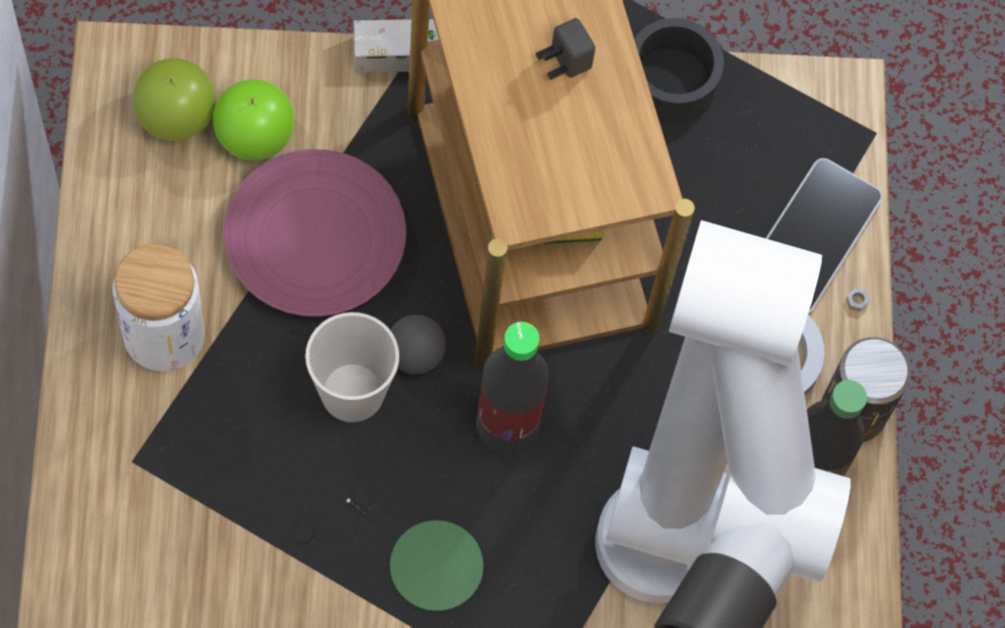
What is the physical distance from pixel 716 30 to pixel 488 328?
115.3 centimetres

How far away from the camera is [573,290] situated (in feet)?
7.857

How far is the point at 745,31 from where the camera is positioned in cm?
345.2

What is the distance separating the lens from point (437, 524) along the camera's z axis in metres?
2.448

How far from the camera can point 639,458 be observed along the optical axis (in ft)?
7.641

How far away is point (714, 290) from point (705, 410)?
0.173 meters

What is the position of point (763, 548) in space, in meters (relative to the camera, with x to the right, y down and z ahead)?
(0.209, 0.188, 2.082)

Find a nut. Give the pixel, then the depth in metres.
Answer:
(860, 294), 2.557 metres

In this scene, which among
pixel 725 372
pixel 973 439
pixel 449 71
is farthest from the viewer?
pixel 973 439

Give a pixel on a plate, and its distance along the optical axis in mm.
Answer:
(314, 232), 2552 mm

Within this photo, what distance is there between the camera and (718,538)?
6.888ft

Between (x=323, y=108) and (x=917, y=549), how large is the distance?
3.400 ft

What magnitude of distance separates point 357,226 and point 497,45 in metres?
0.312

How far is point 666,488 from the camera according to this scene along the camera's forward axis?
88.53 inches

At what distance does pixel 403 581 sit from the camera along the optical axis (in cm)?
242.6

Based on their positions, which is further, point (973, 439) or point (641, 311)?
point (973, 439)

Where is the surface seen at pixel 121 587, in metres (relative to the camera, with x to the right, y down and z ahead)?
(-0.354, 0.254, 2.414)

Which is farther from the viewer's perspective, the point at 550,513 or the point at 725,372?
the point at 550,513

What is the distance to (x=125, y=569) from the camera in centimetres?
242.1
